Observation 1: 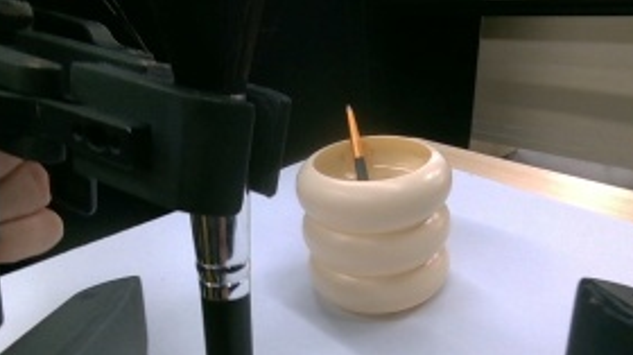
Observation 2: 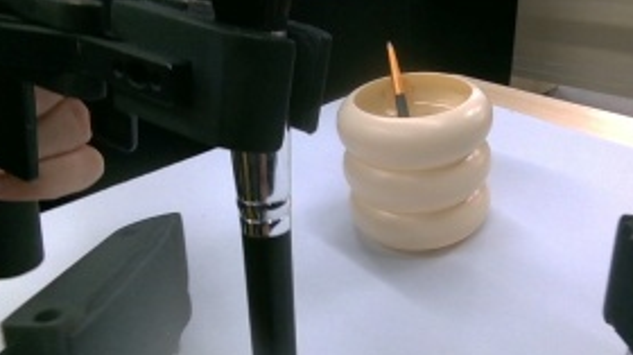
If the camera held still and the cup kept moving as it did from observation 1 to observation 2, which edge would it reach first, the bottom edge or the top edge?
the top edge

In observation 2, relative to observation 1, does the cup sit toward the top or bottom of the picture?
top

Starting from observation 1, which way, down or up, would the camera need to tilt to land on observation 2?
down

